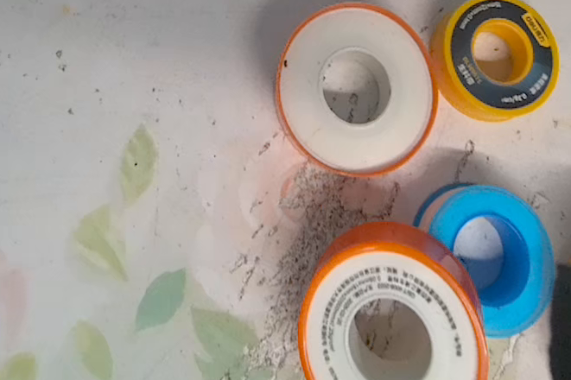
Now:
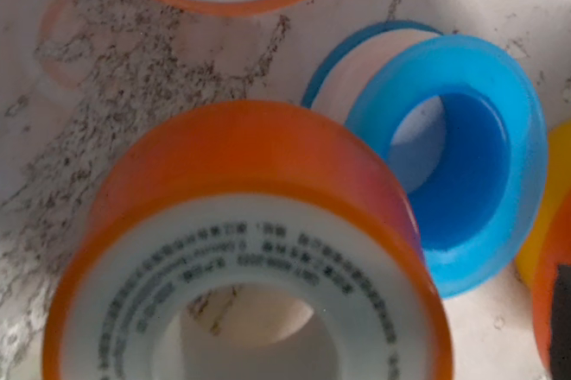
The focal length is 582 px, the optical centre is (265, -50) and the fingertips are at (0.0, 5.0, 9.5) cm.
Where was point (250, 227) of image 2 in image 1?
[381, 269]
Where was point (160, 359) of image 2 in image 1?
[349, 340]
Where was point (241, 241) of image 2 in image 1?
[378, 276]
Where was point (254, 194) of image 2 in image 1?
[380, 252]
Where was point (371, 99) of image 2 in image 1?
[441, 219]
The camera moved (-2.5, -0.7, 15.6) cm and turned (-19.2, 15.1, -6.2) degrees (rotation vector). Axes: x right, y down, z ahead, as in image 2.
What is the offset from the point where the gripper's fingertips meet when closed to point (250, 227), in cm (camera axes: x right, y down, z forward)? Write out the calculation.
Same point in image 1: (381, 269)
Lens distortion: small, but non-square pixels can throw off triangulation
Depth by eye ≈ 9.5 cm
Right of the camera ≈ -0.2 cm
Down from the camera ≈ 4.2 cm
From the fingertips = (right, down, depth) - fingertips = (-0.2, 4.2, 9.5) - (0.0, 5.0, 9.5) = (-0.2, -0.8, 0.0) cm
If I closed now, would that point be between the fingertips? yes
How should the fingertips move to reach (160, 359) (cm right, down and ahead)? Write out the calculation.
Same point in image 1: (349, 340)
Lens distortion: small, but non-square pixels can throw off triangulation
Depth by eye ≈ 10.1 cm
Right of the camera ≈ -1.8 cm
Down from the camera ≈ 6.6 cm
From the fingertips = (right, down, depth) - fingertips = (-1.8, 6.6, 10.1) - (0.0, 5.0, 9.5) = (-1.8, 1.6, 0.6) cm
If I closed now, would that point be between the fingertips? maybe
